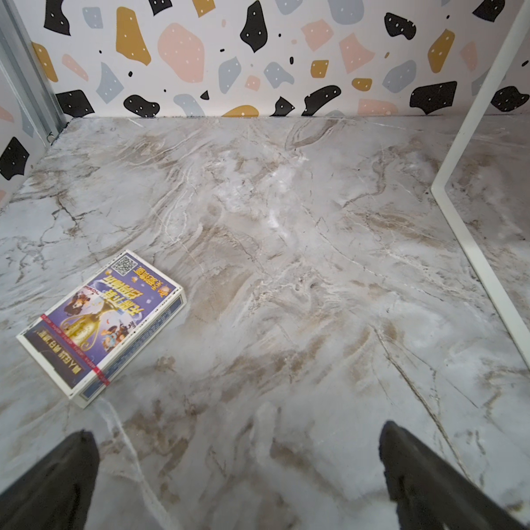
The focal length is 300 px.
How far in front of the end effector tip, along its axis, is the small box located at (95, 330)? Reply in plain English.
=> The forward distance from the fingertips along the approach axis to the small box located at (95, 330) is 3 in.
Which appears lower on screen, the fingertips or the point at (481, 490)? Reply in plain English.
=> The point at (481, 490) is lower in the frame.
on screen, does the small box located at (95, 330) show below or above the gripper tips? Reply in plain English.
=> In the image, the small box located at (95, 330) is above the gripper tips.
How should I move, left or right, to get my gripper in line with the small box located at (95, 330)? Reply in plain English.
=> To reach the small box located at (95, 330), the hand has to go left.
